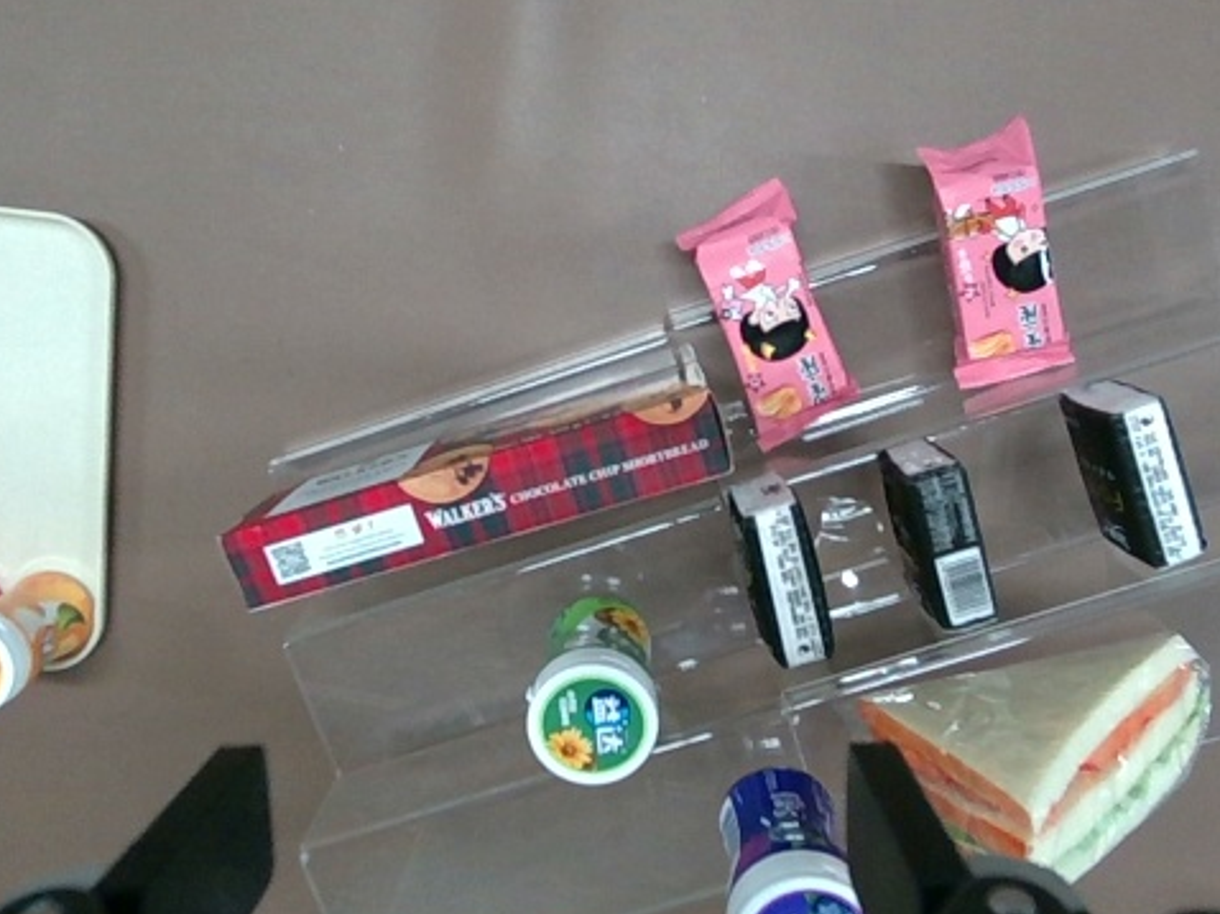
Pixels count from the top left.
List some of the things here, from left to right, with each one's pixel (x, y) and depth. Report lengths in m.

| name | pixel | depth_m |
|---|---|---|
| red plaid cookie box | [427, 501] | 0.454 |
| green white bottle | [593, 718] | 0.406 |
| pink snack packet | [749, 256] | 0.475 |
| small black box | [784, 583] | 0.424 |
| small black box | [935, 527] | 0.417 |
| pink snack packet | [1004, 294] | 0.477 |
| sandwich | [1052, 762] | 0.331 |
| small black box | [1124, 442] | 0.412 |

